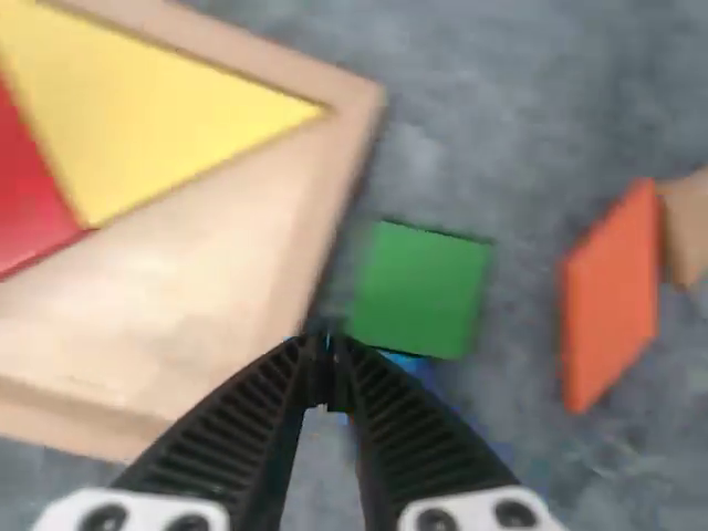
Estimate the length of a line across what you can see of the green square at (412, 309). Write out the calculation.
True span ≈ 3.6 cm
Edges: (403, 353), (429, 229)
Span in the image = √((429 - 403)² + (353 - 229)²) = 127 px
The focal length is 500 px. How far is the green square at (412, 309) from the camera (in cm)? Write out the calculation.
Depth = focal length × true span / span in the image = 500 × 3.6 / 127 = 14.2 cm
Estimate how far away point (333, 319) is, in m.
0.15
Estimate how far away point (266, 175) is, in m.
0.14
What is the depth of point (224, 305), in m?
0.14
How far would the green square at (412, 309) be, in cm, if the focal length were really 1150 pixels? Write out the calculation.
Depth = focal length × true span / span in the image = 1150 × 3.6 / 127 = 32.6 cm
